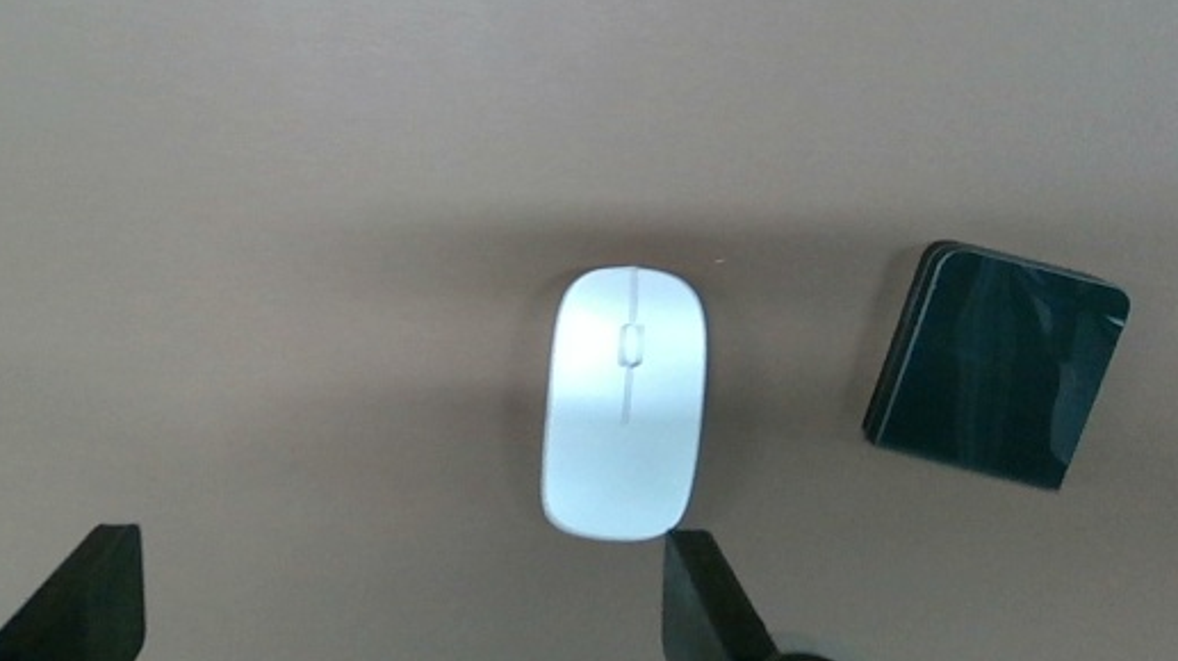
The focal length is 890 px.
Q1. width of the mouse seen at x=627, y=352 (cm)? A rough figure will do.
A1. Close to 6 cm.

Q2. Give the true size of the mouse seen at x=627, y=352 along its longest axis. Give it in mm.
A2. Best guess, 111 mm.

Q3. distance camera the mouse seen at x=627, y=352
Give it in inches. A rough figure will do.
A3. I'd say 13 in.

